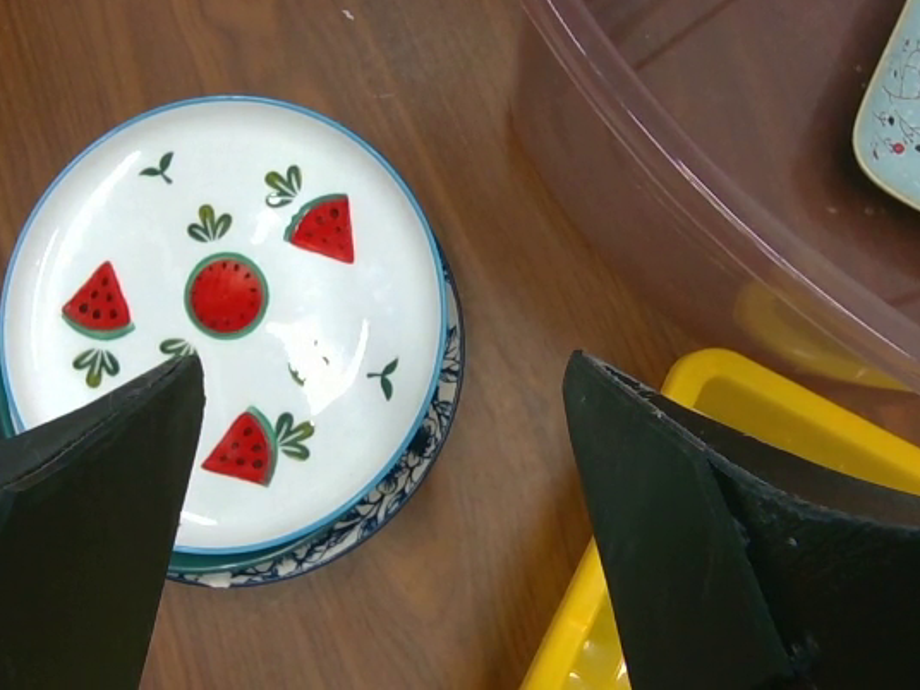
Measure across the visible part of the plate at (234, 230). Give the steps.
Physical span: about 20.3 cm
Opposite edges: (55, 183), (404, 447)
Apparent span = sqrt((404 - 55)^2 + (447 - 183)^2) = 438 px
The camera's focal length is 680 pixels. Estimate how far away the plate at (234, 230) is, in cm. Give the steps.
Distance = focal length * physical span / apparent span = 680 * 20.3 / 438 = 31.5 cm
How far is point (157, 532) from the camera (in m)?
0.119
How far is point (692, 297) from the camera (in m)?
0.342
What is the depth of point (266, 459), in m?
0.302
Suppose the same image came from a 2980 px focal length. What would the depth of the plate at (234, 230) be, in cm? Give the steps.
Distance = focal length * physical span / apparent span = 2980 * 20.3 / 438 = 138.1 cm
